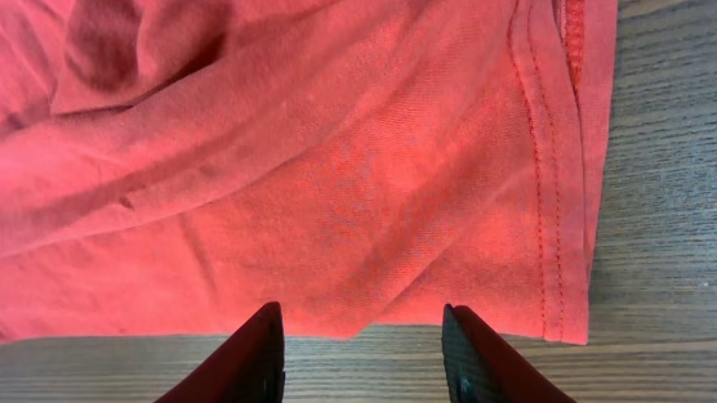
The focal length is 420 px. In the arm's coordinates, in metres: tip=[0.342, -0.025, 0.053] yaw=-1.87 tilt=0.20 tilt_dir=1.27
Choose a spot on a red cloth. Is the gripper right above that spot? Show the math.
Red cloth: pixel (286, 120)
Going straight down, the gripper lands at: (408, 196)
Gap right in the picture ≈ -0.044 m
Gap up in the picture ≈ 0.026 m
Picture right, in the arm's axes = (cos(yaw), sin(yaw)) = (cos(-1.87), sin(-1.87)) = (-0.295, -0.956)
Picture up, in the arm's axes = (-sin(yaw), cos(yaw)) = (0.956, -0.295)
Move = gap right · picture right + gap up · picture up = -0.044 · (-0.295, -0.956) + 0.026 · (0.956, -0.295) = (0.038, 0.034) m
Target = tip + move = (0.342, -0.025) + (0.038, 0.034) = (0.380, 0.009) m
Length of the move = √(0.038² + 0.034²) = 0.051 m
Lined up (within 0.02 m)? 0.051 ≥ 0.02, so no
